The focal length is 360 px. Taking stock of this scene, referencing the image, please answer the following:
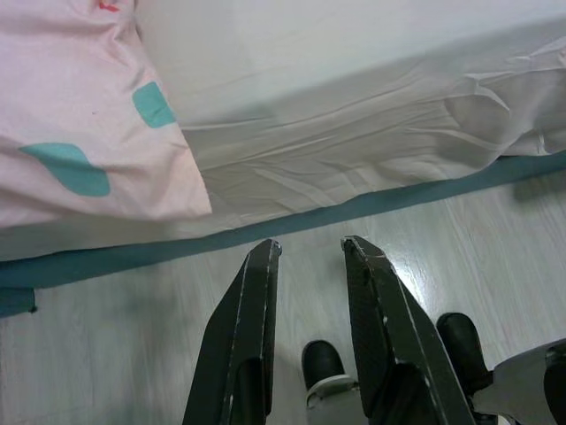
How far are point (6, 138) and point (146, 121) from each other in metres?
0.074

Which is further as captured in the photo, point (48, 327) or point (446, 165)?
point (48, 327)

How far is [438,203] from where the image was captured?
2.302 feet

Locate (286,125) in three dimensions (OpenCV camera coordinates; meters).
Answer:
(0.001, -0.071, 0.308)

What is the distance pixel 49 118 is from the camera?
20.5 centimetres

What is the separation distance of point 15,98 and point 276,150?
0.197 m

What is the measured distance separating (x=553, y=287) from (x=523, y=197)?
0.174 m

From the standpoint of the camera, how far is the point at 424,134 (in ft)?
1.219

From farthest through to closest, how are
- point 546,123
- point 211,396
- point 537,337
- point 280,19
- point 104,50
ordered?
point 537,337 → point 546,123 → point 280,19 → point 104,50 → point 211,396

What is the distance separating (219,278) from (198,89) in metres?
0.459

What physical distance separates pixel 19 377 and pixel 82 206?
0.644m

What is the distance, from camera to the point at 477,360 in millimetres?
557

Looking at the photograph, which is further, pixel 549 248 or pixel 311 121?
pixel 549 248

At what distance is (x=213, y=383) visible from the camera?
0.207 feet

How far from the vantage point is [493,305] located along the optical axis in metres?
0.645

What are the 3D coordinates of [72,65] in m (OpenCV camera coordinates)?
(-0.127, -0.085, 0.214)

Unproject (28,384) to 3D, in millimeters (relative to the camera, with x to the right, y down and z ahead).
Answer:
(-475, 327, 660)

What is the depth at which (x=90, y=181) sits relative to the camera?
225 millimetres

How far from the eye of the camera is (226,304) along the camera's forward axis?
0.079m

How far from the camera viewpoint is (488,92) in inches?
12.49

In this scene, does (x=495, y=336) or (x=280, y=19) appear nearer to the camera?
(x=280, y=19)

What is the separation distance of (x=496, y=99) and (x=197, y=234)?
15.09 inches

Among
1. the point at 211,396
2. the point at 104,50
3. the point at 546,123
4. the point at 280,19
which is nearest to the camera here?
the point at 211,396
